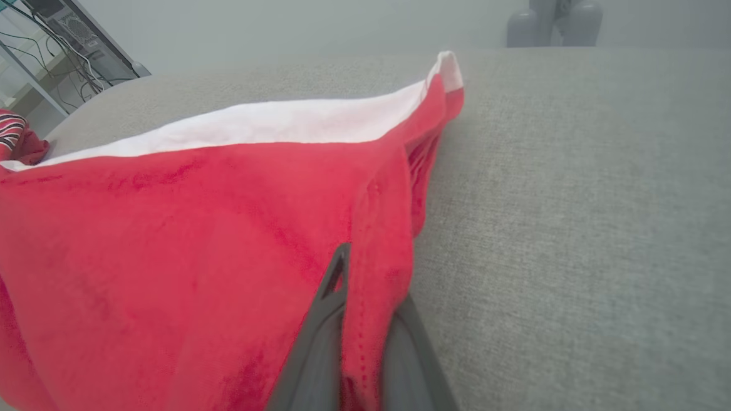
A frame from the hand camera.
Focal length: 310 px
**Question:** Can you tell if the surface at 556,392 is more than 2 in away from the camera? (yes/no)
**Answer:** Yes.

**Question:** please estimate depth for the surface at 449,194
(Unit: inches) Reply in plain English.
**Answer:** 7 in, roughly.

**Question:** Compute the depth of the surface at 574,176 in camera coordinates. (Unit: inches) Reply in plain English.
**Answer:** 6 in.

**Question:** The surface at 574,176 and the surface at 556,392: distance in inches? Reply in plain English.
**Answer:** ~4 in

**Question:** I need the actual distance from the surface at 451,282 to the surface at 651,302, not the on-screen one. (Unit: inches) Reply in plain English.
**Answer:** The distance is about 3 in.

**Question:** I want to know how far the surface at 422,296 is from the camera. (Unit: inches) Reply in plain English.
**Answer:** Its depth is about 5 in.

